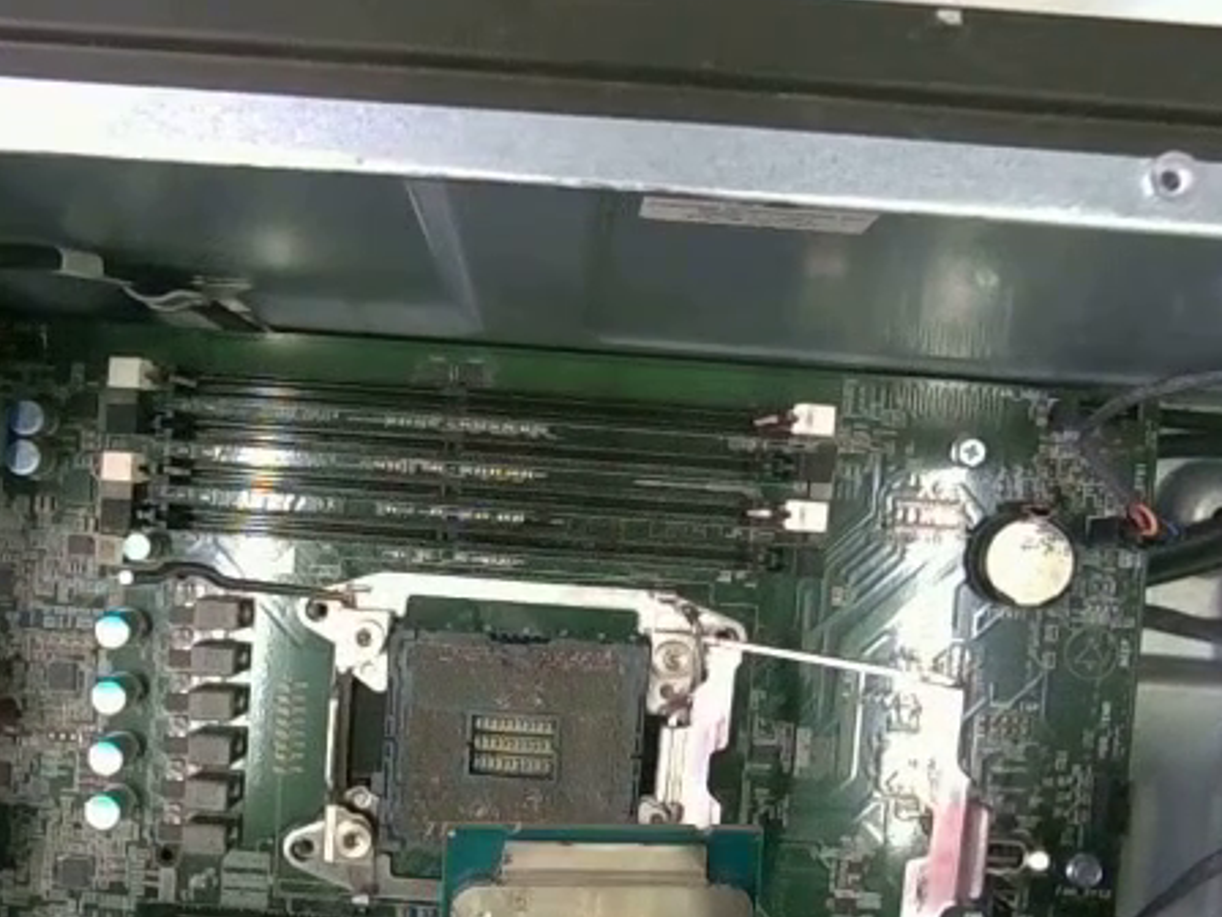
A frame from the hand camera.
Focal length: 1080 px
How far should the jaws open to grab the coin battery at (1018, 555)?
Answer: approximately 2.4 cm
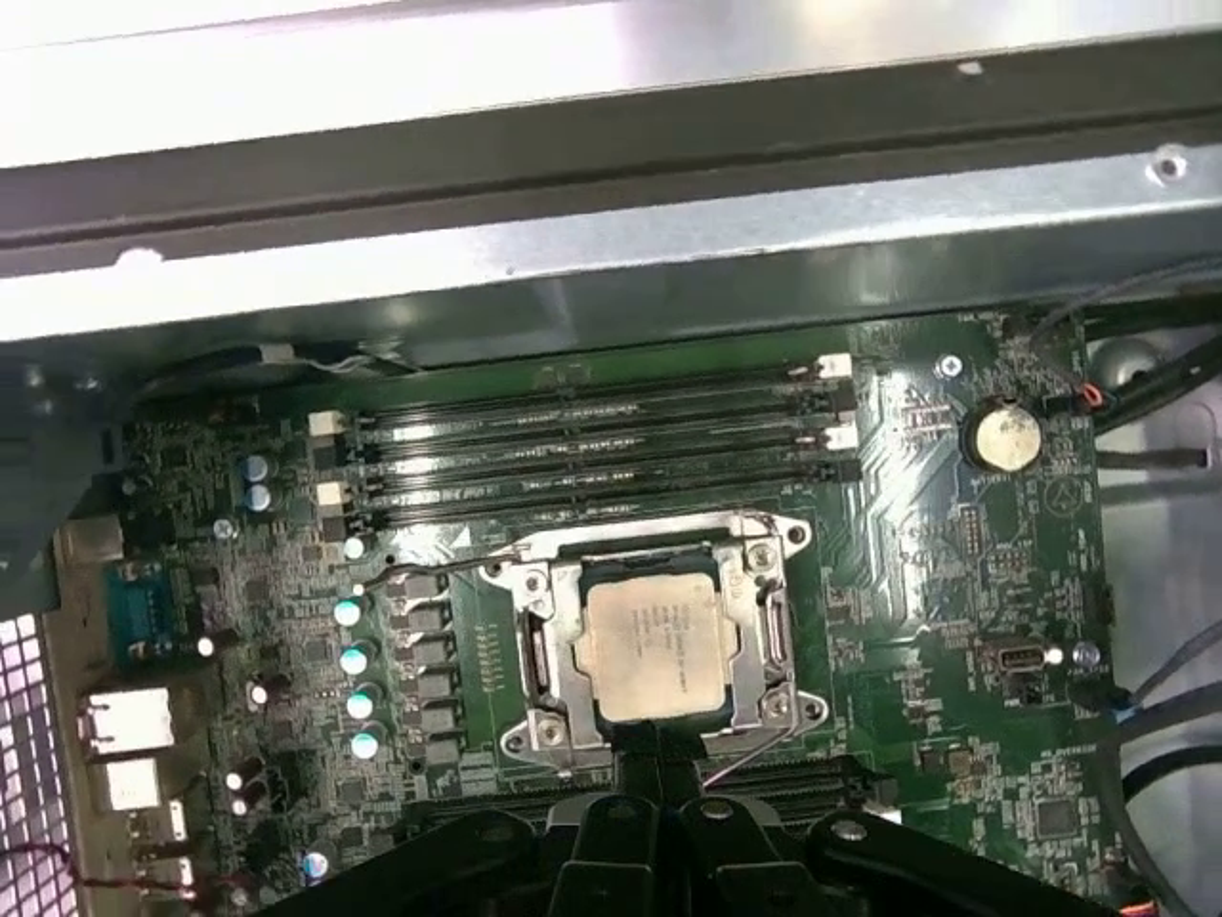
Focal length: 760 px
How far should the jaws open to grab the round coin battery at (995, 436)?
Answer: approximately 2.4 cm
